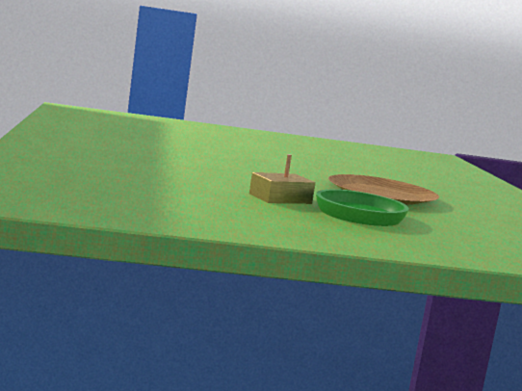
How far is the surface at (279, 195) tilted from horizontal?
90 deg

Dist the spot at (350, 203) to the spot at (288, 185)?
8.5 centimetres

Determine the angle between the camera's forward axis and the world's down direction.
78 deg

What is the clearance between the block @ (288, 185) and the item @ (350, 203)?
0.5 centimetres

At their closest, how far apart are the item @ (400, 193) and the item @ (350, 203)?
2.4 centimetres

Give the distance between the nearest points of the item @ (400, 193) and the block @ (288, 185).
7.3 centimetres

